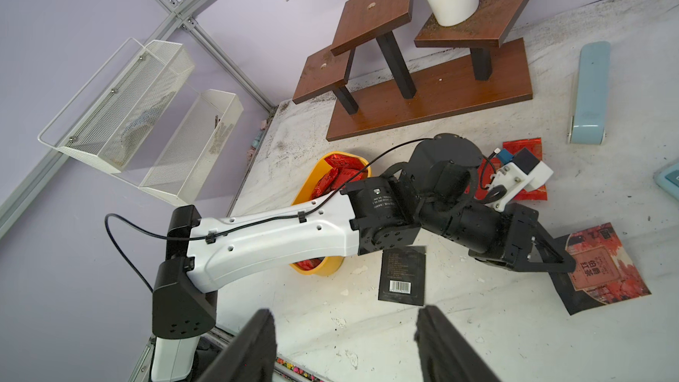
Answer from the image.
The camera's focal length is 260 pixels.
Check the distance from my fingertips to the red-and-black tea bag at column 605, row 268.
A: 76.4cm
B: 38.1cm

B

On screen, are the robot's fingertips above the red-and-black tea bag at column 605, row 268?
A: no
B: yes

A

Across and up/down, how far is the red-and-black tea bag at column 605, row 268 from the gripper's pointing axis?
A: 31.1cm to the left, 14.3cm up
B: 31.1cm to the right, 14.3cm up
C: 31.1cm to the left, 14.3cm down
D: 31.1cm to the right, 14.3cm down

D

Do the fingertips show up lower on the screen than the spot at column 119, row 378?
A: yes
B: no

B

